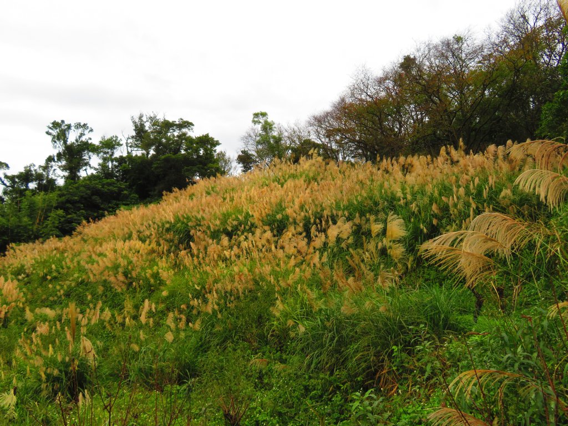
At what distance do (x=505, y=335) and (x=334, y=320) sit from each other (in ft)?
4.99

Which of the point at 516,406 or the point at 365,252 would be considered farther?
the point at 365,252

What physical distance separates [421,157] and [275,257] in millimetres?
3557

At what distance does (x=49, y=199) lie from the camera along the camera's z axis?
1306 centimetres

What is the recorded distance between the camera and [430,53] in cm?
2423

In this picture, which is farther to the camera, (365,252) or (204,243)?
(204,243)

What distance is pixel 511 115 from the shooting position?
2394 centimetres

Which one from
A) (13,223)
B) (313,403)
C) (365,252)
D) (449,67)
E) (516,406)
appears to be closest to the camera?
(516,406)

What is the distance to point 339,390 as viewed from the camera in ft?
9.87

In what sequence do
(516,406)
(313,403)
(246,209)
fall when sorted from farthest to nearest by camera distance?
(246,209) > (313,403) > (516,406)

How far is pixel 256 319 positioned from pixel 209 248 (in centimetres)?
206

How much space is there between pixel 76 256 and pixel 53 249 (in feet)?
4.61

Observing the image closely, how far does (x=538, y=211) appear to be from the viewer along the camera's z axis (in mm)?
4363

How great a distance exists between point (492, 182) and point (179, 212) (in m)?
6.09

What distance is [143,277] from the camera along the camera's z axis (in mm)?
6254

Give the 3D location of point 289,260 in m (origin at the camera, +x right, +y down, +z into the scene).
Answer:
(0.08, 0.68, 5.27)

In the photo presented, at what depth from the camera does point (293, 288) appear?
4.51m

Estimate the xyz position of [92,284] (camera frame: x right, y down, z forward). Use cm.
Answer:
(-347, 130, 662)

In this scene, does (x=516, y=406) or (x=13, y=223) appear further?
(x=13, y=223)

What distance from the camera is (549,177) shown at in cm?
247

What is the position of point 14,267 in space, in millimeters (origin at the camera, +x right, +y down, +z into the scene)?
(-5888, 1195, 7973)

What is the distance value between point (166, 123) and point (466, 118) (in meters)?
21.1

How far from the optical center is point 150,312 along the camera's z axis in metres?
5.30
